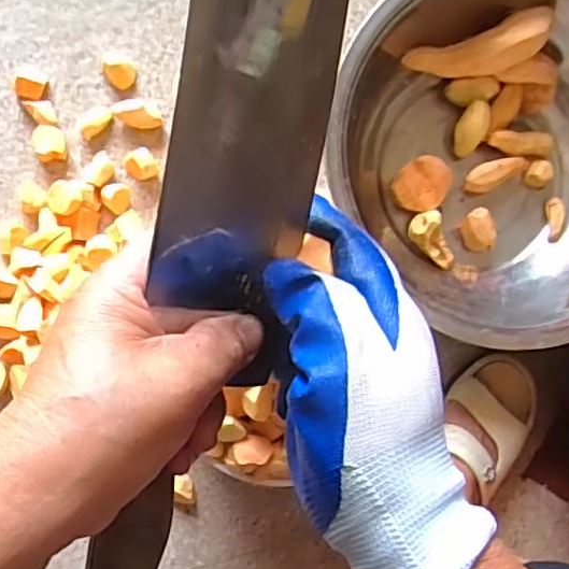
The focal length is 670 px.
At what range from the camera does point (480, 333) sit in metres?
0.601

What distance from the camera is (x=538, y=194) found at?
0.738 m

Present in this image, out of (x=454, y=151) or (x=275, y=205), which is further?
(x=454, y=151)

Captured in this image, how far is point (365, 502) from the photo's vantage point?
0.222m

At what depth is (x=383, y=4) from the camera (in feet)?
1.983

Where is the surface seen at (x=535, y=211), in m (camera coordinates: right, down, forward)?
(0.265, -0.075, 0.738)

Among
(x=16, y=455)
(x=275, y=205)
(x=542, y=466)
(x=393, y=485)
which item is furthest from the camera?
(x=542, y=466)

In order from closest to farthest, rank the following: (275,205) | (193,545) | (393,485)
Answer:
(393,485) → (275,205) → (193,545)

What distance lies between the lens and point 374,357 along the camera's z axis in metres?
0.229

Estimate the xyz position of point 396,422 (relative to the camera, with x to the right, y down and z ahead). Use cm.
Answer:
(3.7, 4.6, 22.3)

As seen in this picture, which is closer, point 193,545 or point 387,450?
point 387,450

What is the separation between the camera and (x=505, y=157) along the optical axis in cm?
72.1

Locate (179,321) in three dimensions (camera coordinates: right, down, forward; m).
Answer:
(-0.038, 0.014, 0.244)

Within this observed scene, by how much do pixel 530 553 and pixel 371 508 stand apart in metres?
0.581

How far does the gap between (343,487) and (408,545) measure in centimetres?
2.9

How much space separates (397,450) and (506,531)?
0.570m

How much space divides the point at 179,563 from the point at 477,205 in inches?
18.78

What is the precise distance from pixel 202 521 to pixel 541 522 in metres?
0.361

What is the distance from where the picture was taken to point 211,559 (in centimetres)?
66.2

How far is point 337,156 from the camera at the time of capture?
592 millimetres

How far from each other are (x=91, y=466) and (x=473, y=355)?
21.94 inches

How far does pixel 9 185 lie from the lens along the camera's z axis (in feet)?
2.171

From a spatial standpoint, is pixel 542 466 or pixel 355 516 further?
pixel 542 466
